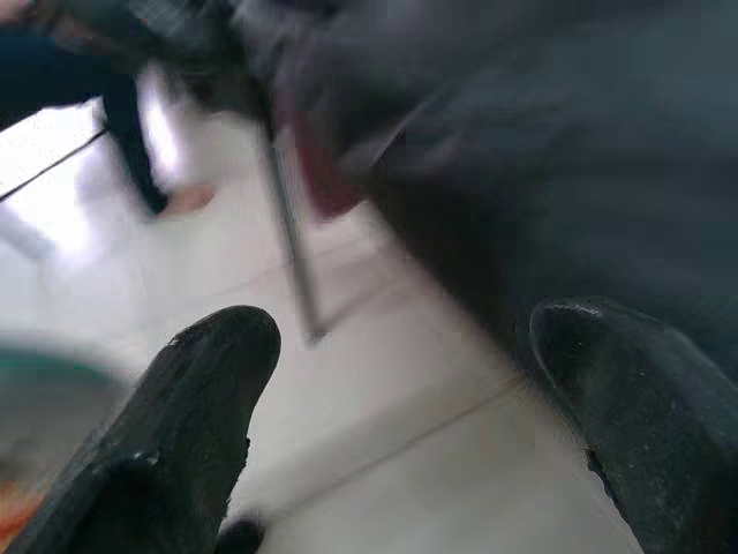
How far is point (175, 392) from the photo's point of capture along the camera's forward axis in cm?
6.5

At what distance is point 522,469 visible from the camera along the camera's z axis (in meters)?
0.847

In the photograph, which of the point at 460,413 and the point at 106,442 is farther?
the point at 460,413

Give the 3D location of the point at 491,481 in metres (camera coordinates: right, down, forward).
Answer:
(0.225, 0.382, 0.838)

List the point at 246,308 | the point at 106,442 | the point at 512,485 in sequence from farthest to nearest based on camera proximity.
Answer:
the point at 512,485 → the point at 246,308 → the point at 106,442

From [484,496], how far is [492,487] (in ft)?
0.072

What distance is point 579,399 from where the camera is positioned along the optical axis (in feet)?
0.292

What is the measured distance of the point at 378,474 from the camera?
2.754 feet

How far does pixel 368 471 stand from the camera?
2.760 ft

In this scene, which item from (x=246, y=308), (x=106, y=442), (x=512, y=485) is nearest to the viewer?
(x=106, y=442)

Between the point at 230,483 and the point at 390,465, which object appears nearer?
the point at 230,483

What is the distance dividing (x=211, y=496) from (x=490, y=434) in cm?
88.3

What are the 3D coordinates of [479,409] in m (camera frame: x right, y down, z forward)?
(0.214, 0.265, 0.891)

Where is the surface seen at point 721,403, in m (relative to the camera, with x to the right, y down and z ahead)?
(0.047, 0.017, 0.061)

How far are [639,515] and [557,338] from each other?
34mm

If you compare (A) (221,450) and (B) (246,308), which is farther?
(B) (246,308)

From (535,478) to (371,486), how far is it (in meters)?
0.298

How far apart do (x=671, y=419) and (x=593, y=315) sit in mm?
24

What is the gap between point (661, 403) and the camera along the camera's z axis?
2.61 inches

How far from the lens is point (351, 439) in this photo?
0.864 m

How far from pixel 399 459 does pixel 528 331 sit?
0.785 m

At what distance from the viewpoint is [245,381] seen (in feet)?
0.273

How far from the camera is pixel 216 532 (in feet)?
0.244
